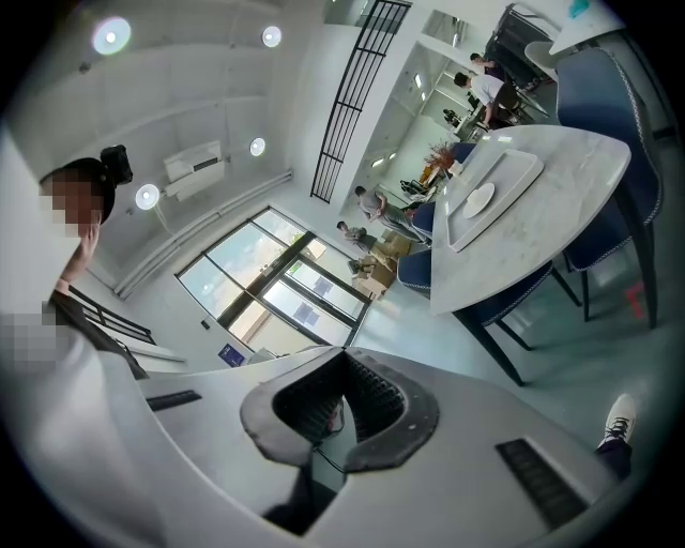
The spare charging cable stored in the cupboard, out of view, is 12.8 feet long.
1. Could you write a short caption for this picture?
A fisheye gripper view of a bright room with people working beyond a marble-look table.
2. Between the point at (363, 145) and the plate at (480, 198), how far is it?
Somewhere around 4.19 m.
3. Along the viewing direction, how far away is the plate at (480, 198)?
It's about 0.42 m away.
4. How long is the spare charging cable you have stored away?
The spare charging cable is 12.8 feet long.
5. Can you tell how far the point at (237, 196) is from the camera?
Approximately 3.77 m.
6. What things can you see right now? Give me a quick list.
I can see a marble-look table, a tray with a white dish on it, dark blue chairs, several people, cardboard boxes, glass doors or windows, ceiling lights, a shoe and a grey gripper.
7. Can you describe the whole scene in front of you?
This is a tilted fisheye view of a bright, white-walled room with ceiling lights and large glass doors or windows. A pale marble-look table with dark blue chairs is on the right, and several people are in the background. A person wearing a head-mounted device is at the left, and a grey gripper fills the bottom of the view.
